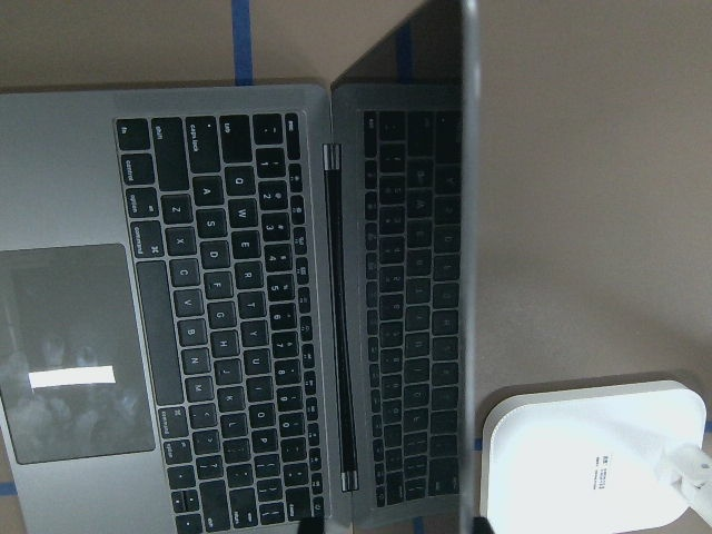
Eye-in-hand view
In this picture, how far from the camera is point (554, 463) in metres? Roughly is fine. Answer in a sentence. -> The distance between the lens and point (554, 463) is 0.37 metres.
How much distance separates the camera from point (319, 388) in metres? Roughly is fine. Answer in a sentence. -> Point (319, 388) sits 0.34 metres from the camera.
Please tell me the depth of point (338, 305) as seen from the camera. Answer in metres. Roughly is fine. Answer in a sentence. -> The scene depth at point (338, 305) is 0.33 metres.
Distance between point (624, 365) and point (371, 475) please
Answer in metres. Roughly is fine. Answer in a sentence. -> Measured in 3D, the distance from point (624, 365) to point (371, 475) is 0.20 metres.
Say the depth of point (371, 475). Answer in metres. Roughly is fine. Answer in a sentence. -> Point (371, 475) lies at roughly 0.36 metres from the camera.
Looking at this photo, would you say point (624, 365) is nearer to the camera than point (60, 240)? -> no
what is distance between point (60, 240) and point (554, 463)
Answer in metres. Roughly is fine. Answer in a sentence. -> Going straight from point (60, 240) to point (554, 463) covers 0.36 metres.
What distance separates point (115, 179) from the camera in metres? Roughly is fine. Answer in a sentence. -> In camera coordinates, point (115, 179) has a depth of 0.30 metres.
